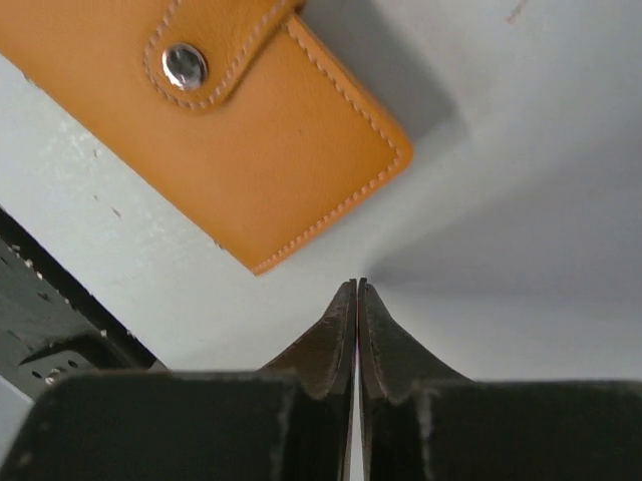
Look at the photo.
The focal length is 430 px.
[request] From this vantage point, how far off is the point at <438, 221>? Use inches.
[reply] Its depth is about 5.1 inches.
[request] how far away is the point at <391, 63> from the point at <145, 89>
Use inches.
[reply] That's roughly 2.5 inches.
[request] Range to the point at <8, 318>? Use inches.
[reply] It's roughly 9.6 inches from the lens.
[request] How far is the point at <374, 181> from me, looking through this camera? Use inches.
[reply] 4.3 inches, roughly.
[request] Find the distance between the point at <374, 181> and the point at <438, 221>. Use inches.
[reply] Close to 1.3 inches.
